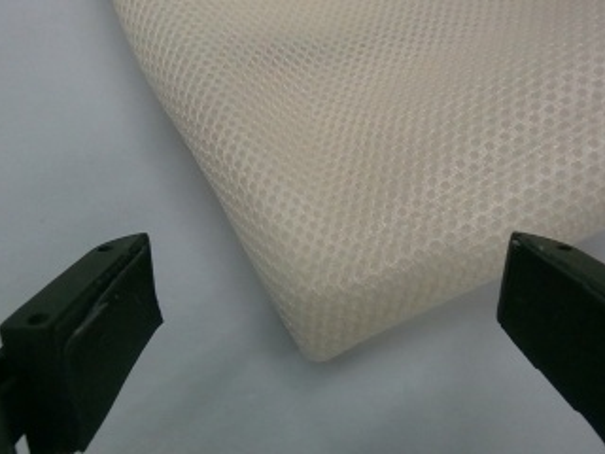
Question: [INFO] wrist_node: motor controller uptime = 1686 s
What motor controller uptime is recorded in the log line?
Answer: 1686 s

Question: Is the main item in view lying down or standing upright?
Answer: Lying down

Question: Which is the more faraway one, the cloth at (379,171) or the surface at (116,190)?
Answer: surface at (116,190)

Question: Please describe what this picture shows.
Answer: A cream-coloured item with a mesh-like fabric surface rests on a plain, pale grey surface, with two black gripper fingers visible at the left and right edges.

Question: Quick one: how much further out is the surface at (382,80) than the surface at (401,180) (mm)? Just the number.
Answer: 34

